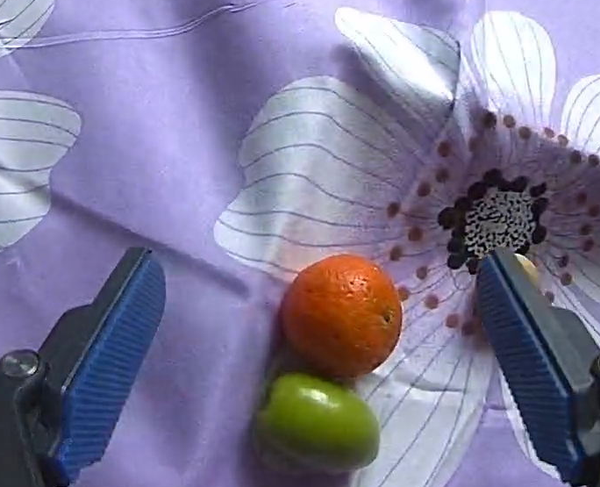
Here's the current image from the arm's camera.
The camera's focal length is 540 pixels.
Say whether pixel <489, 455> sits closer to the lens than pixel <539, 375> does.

No.

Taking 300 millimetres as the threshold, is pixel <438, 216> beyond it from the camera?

No.

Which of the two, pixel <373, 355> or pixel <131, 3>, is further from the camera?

Pixel <131, 3>.

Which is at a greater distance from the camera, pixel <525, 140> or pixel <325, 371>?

Pixel <525, 140> is further.

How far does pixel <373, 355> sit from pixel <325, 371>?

Roughly 17 millimetres in a straight line.

